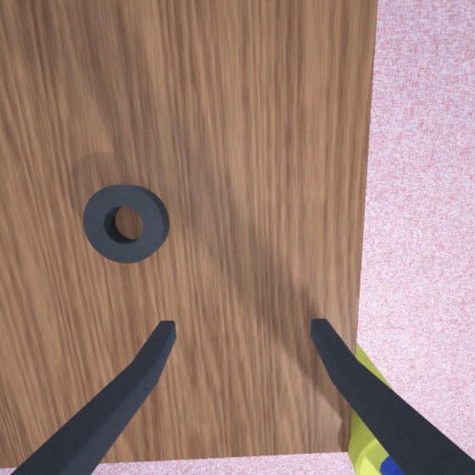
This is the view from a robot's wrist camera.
EE-frame delta to the roll of tape at (108, 231) (inches; positive means right and down and forward):
[-4.4, -1.2, 3.7]
wrist-cam vertical offset from the gripper axis to pixel (123, 363) (inches; use signs: + is down):
4.4
pixel (199, 20) distance along gripper axis (inches):
4.4
pixel (123, 363) lateral position vs fingertips (inches; positive means right):
-4.8
depth of pixel (260, 378) (inches):
10.0
depth at pixel (123, 363) (inches):
9.8
in-plane offset from the tool axis to pixel (199, 20) (inches; positive means right and down):
[-1.3, -7.5]
